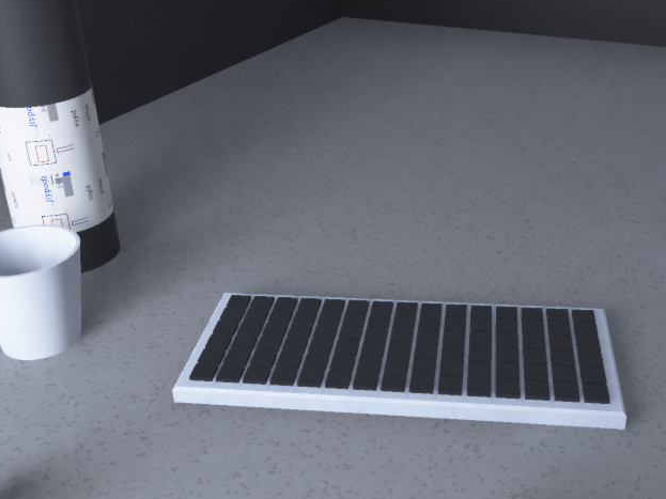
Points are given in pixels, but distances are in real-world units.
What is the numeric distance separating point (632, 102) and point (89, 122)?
0.709m

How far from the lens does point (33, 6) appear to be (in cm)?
68.1

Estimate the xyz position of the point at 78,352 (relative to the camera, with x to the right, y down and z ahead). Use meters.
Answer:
(-0.193, 0.078, 0.675)

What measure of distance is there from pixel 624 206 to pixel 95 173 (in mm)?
499

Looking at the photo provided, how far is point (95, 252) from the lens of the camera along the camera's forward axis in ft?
2.585

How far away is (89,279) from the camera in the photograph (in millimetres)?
776

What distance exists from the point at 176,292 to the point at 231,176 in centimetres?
24.8

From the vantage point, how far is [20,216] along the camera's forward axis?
2.505 ft

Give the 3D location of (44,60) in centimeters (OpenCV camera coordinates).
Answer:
(-22.7, -14.9, 70.1)

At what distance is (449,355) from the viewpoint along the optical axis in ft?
2.024

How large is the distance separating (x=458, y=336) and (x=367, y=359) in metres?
0.071

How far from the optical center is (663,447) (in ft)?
1.791

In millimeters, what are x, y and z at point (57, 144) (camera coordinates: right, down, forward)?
(-227, -86, 731)

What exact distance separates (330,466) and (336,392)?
0.058 meters

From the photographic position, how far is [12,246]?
0.693 metres

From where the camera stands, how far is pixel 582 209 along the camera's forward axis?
853mm

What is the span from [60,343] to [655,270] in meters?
0.488

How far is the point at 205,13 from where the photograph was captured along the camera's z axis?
1279 mm
